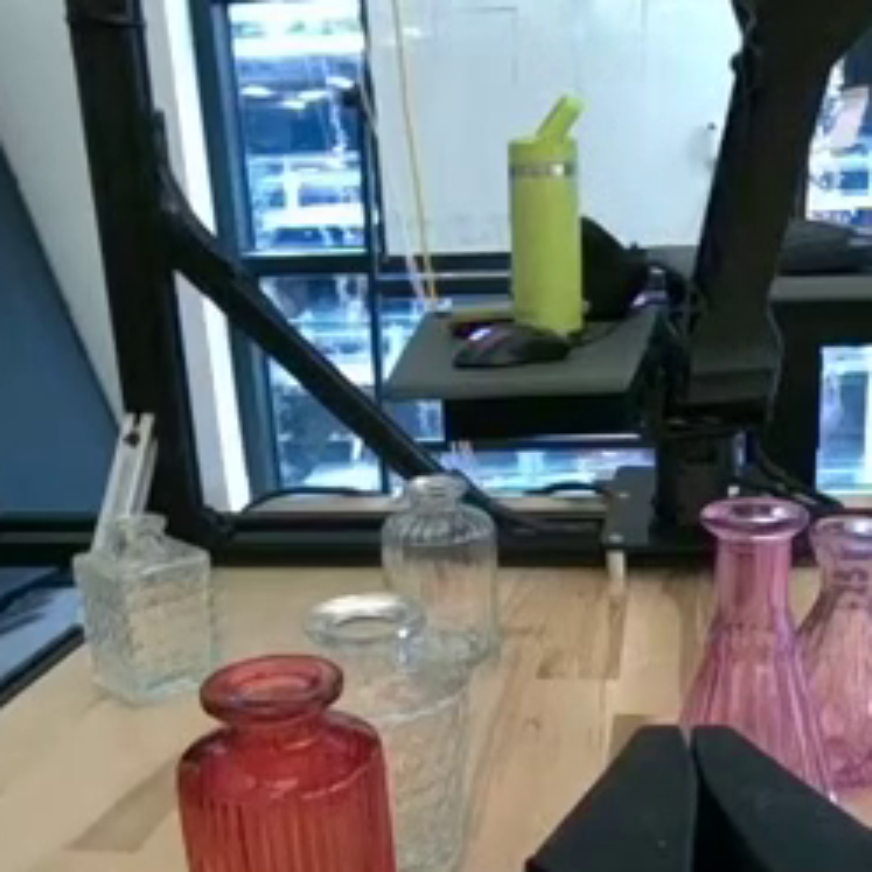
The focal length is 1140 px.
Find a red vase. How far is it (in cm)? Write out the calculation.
Location: (278, 779)
Edge pixels: (188, 847), (386, 824)
Size in the image = sqrt((386 - 188)^2 + (847 - 824)^2) = 199 px
Physical size: about 4.8 cm
Distance from the camera = focal length * physical size / size in the image = 1140 * 4.8 / 199 = 27.5 cm
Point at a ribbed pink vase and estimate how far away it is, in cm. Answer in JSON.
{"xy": [863, 677], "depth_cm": 46.9}
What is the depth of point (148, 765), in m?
0.520
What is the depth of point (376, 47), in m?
3.151
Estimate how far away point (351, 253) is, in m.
3.480
